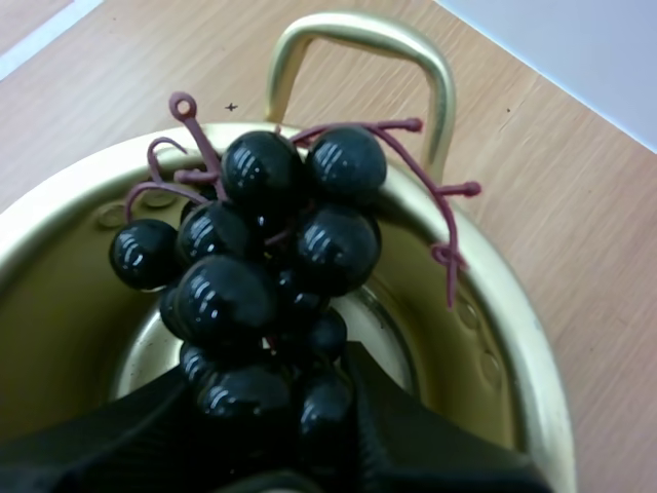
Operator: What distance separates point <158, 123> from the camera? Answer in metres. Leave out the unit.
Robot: 0.192
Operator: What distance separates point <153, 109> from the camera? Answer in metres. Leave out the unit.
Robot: 0.195
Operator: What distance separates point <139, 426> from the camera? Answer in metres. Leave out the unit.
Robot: 0.067
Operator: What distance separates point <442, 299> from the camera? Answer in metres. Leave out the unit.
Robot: 0.118
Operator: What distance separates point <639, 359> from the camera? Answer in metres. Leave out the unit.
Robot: 0.161
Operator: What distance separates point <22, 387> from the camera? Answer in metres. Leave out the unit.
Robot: 0.121
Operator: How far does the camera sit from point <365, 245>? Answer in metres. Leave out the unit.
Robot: 0.089
